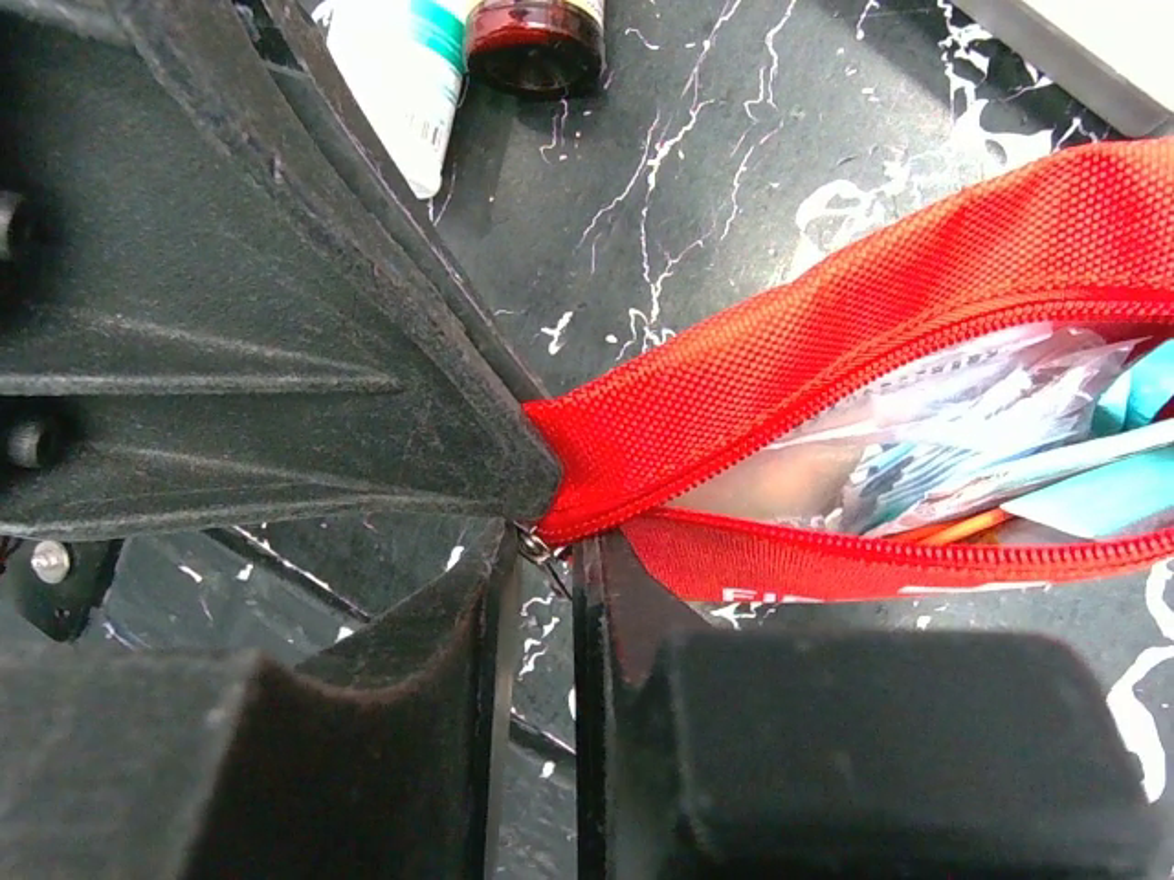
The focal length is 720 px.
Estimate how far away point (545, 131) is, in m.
0.252
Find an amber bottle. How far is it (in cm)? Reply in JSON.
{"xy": [527, 46], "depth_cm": 21.7}
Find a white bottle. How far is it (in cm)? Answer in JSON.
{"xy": [397, 50], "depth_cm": 22.1}
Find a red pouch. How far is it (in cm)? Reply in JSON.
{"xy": [1066, 239], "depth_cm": 12.0}
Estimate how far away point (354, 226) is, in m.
0.084
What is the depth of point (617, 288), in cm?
24.7
